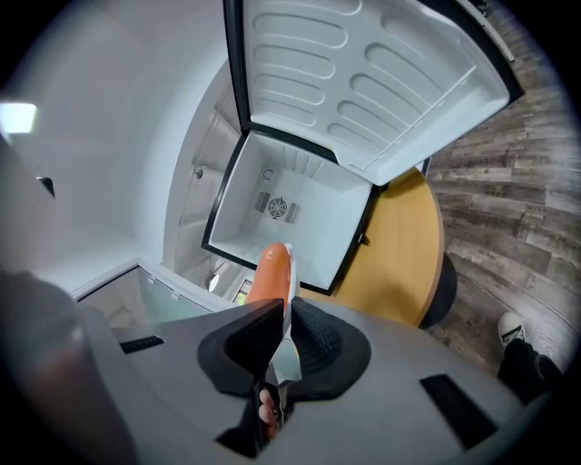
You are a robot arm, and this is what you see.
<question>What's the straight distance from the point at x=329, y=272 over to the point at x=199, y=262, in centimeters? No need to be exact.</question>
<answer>Roughly 402 centimeters in a straight line.</answer>
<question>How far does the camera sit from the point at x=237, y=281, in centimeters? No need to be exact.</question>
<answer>It's roughly 446 centimeters from the lens.</answer>
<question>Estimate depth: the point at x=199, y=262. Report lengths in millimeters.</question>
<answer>It's 3361 millimeters away.</answer>
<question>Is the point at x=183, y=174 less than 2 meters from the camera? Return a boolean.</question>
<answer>true</answer>
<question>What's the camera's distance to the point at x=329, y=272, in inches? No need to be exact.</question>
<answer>Looks like 18 inches.</answer>
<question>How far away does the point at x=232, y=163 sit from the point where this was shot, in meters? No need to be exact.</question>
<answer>The depth is 0.38 meters.</answer>
